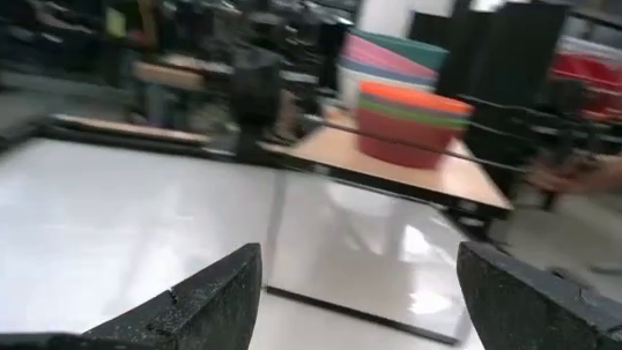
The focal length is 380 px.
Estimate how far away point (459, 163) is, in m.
0.433
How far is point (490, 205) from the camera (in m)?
0.339
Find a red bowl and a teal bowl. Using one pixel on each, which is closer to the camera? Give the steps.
Red bowl: at (427, 136), depth ≈ 36.1 cm
Teal bowl: at (429, 56), depth ≈ 54.3 cm
Comparison: 36.1 < 54.3
Closer: red bowl
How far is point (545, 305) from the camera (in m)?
0.070
